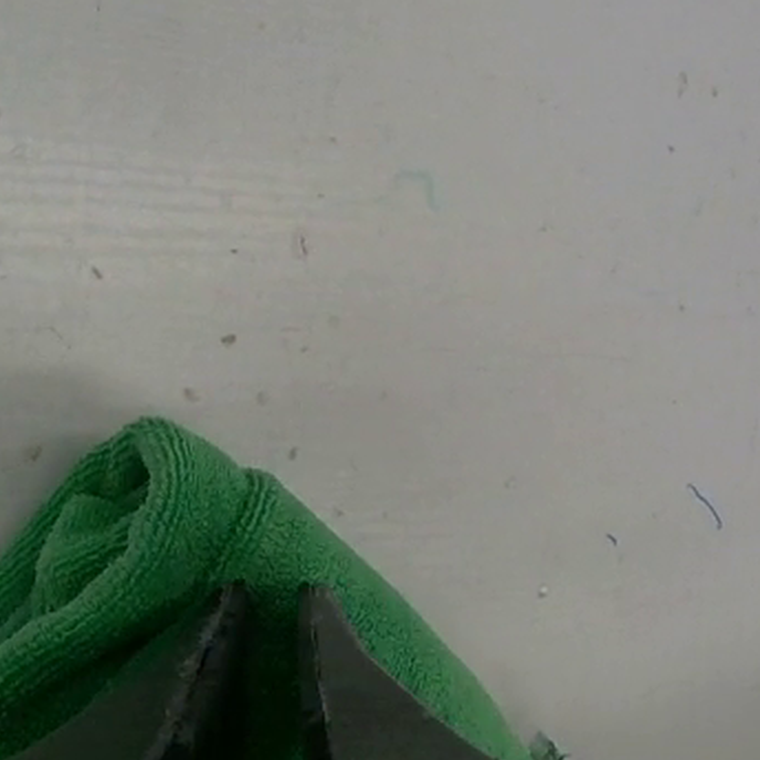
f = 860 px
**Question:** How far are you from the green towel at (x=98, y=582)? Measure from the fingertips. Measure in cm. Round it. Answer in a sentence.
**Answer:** The straight-line distance between the gripper tips and the green towel at (x=98, y=582) is 3 cm.

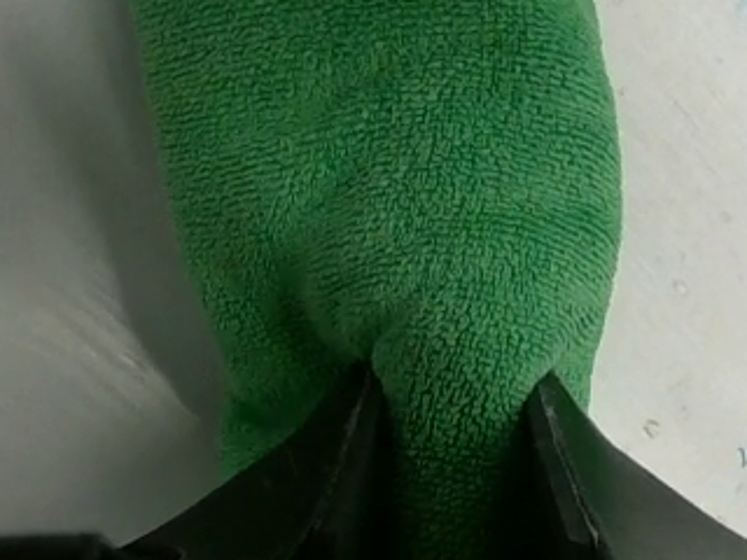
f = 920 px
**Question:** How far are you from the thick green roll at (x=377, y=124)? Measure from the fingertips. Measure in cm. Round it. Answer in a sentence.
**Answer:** The straight-line distance between the gripper tips and the thick green roll at (x=377, y=124) is 4 cm.

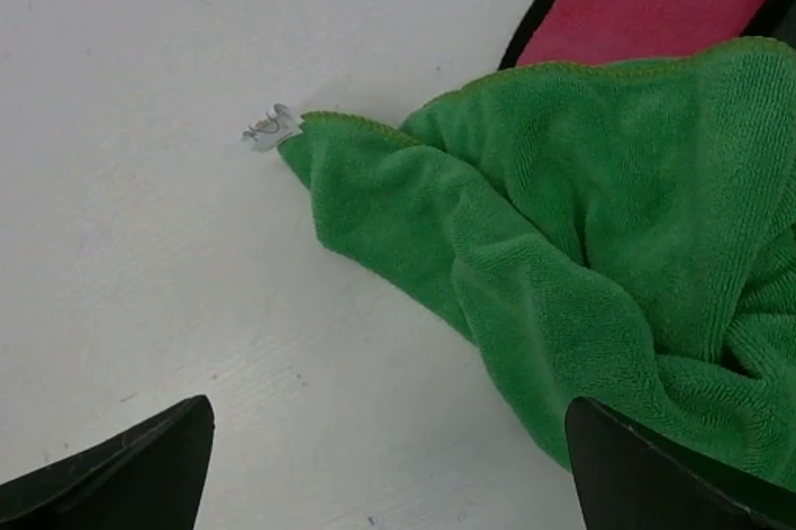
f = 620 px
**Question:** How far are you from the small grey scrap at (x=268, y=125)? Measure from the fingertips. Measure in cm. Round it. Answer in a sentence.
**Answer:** The straight-line distance between the gripper tips and the small grey scrap at (x=268, y=125) is 18 cm.

